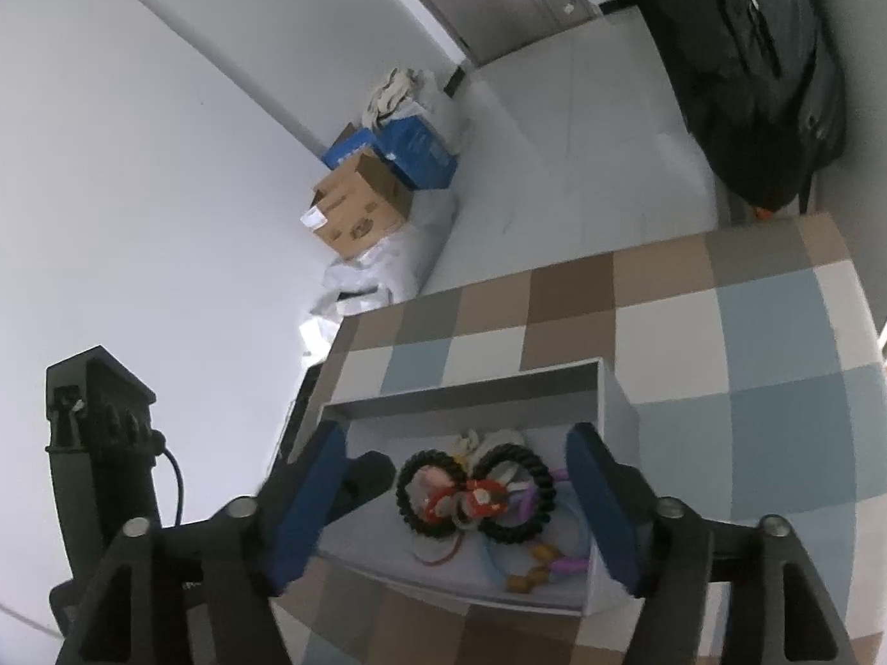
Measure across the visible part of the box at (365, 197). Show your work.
Real size ≈ 29.3 cm
Edge pixels: (322, 240), (392, 173)
Apparent size = √((392 - 322)² + (240 - 173)²) = 97 px
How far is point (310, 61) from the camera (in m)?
1.239
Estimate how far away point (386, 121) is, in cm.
127.2
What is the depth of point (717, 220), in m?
0.653
